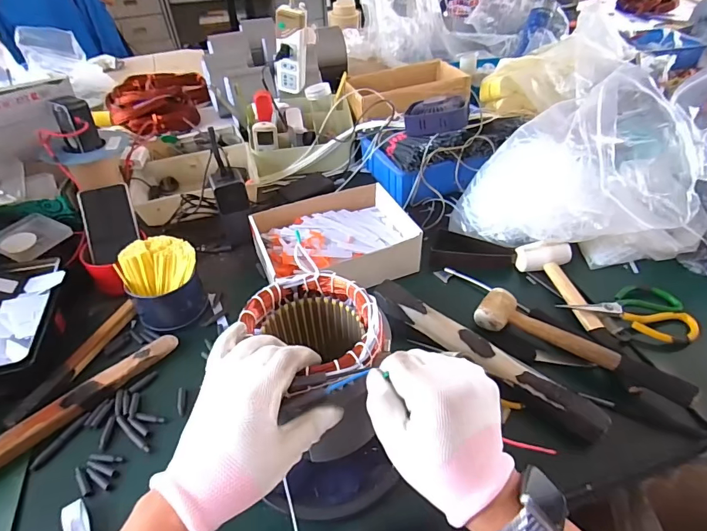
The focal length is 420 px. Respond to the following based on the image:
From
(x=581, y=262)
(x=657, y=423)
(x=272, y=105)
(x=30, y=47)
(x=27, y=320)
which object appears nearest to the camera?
(x=657, y=423)

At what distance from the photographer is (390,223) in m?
0.75

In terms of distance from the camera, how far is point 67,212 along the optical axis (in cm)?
82.0

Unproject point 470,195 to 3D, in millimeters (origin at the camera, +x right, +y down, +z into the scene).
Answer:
(210, -125, 759)

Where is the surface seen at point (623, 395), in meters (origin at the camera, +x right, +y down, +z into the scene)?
(0.343, 0.164, 0.536)

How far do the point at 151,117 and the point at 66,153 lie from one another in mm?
399

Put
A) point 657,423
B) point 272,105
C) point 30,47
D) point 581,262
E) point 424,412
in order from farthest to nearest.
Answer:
point 30,47
point 272,105
point 581,262
point 657,423
point 424,412

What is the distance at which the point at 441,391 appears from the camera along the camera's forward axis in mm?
292

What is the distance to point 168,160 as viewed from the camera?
94.6cm

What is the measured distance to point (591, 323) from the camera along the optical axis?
23.36 inches

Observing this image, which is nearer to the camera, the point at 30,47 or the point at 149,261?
the point at 149,261

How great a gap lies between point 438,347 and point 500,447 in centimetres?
26.2

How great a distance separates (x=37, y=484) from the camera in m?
0.47

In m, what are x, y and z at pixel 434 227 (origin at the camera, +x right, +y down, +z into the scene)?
(0.146, -0.068, 0.758)

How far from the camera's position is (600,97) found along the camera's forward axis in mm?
539

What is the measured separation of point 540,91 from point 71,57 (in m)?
1.46

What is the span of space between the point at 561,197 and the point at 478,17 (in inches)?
36.95

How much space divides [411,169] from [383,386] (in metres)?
0.56

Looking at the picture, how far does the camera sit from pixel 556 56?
3.174 ft

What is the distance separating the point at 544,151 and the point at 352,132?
40.4cm

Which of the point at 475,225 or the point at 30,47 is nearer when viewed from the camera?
the point at 475,225

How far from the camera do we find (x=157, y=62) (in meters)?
1.63

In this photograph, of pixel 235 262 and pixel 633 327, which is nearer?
pixel 633 327
